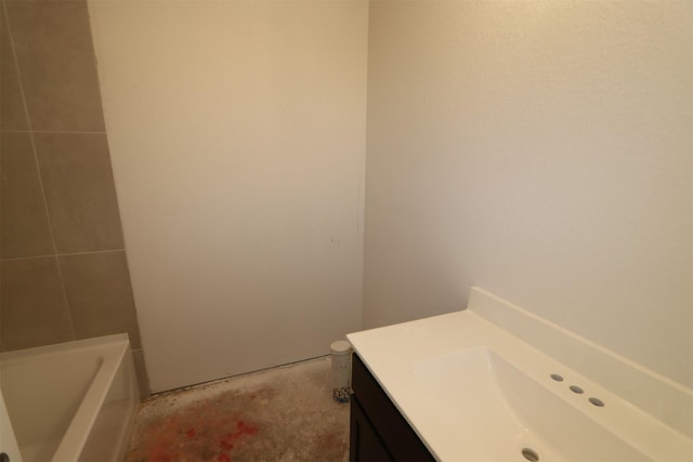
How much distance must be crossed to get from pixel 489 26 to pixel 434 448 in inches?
47.3

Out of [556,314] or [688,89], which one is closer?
[688,89]

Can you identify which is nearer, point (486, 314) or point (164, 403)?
point (486, 314)

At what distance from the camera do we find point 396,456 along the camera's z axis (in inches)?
29.5

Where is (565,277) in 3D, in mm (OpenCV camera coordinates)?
(596, 127, 838)

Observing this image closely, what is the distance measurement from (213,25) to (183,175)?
2.44ft

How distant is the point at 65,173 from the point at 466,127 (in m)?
1.75

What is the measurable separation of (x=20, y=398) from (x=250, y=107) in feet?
5.77

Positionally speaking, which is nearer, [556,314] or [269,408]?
[556,314]

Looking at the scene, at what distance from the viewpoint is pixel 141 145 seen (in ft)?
4.91

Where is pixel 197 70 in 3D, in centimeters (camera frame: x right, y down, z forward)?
(-73, -79, 151)

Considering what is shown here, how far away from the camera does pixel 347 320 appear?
85.4 inches

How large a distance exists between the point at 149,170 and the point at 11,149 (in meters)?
0.51

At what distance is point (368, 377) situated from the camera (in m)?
0.86

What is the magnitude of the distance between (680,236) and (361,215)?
1.50 meters

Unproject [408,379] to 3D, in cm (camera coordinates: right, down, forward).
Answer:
(16, 38, 80)

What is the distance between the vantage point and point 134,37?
1.39 meters

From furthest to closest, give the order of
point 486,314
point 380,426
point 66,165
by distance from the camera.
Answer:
1. point 66,165
2. point 486,314
3. point 380,426

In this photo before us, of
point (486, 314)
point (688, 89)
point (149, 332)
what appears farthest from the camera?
point (149, 332)

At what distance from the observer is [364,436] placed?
918mm

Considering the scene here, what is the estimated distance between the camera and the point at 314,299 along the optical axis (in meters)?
2.03

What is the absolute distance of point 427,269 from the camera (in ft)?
4.61

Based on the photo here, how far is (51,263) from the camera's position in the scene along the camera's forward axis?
1471 mm
